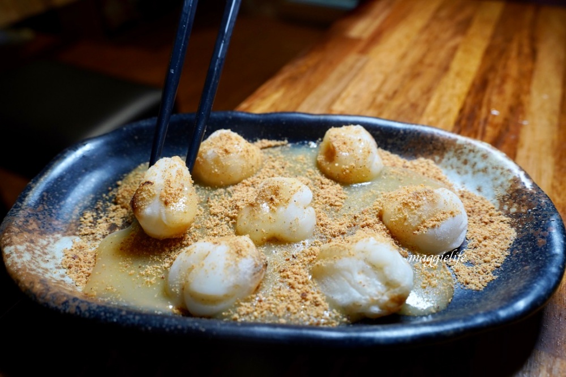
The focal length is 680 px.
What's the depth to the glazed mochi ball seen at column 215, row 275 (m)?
0.237 m
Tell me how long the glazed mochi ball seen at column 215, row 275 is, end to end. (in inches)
1.4 in
